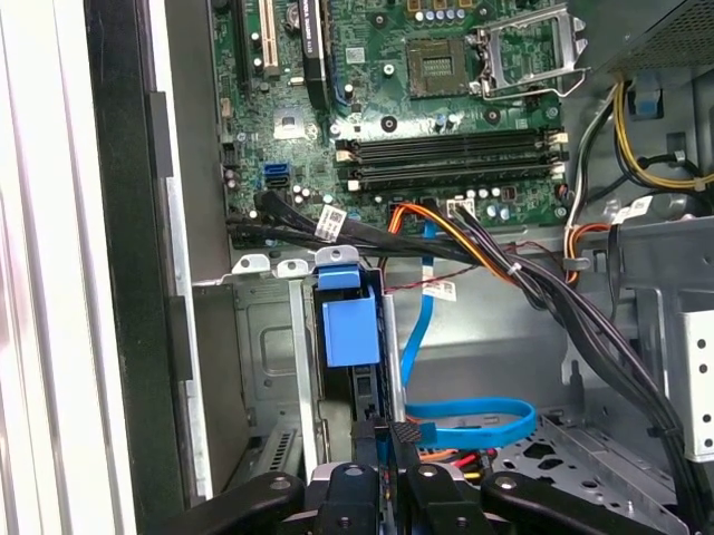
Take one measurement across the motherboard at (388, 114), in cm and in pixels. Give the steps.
Physical size ≈ 24.5 cm
Edges: (219, 114), (560, 114)
Size in pixels = 560 − 219 = 341 px
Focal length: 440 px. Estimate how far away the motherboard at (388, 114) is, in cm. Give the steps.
Distance = focal length × physical size / size in pixels = 440 × 24.5 / 341 = 31.6 cm
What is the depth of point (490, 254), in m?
0.265
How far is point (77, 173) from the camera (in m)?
0.331
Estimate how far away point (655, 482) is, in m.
0.236
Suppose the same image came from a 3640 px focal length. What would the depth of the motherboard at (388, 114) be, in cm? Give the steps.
Distance = focal length × physical size / size in pixels = 3640 × 24.5 / 341 = 261.5 cm
